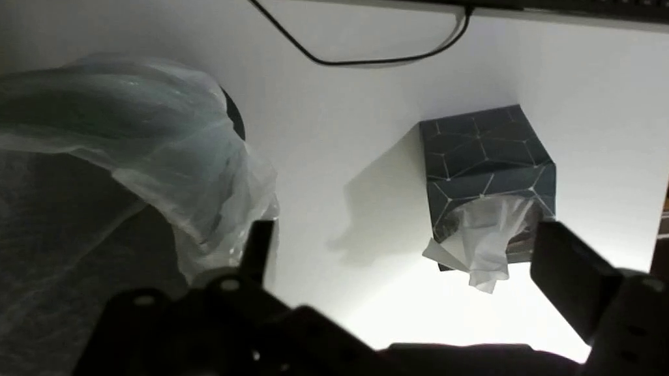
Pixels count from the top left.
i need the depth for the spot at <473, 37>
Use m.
0.490 m.
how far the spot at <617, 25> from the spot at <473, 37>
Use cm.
13.3 cm.
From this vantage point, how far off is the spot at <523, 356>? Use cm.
9.5 cm.
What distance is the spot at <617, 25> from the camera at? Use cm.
47.6 cm.
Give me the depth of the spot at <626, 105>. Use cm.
52.1 cm.
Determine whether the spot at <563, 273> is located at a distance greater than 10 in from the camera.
No.
